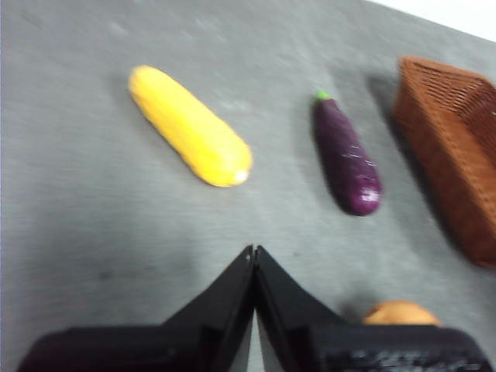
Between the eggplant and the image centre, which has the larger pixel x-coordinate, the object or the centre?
The object.
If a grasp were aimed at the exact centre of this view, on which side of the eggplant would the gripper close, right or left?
Left.
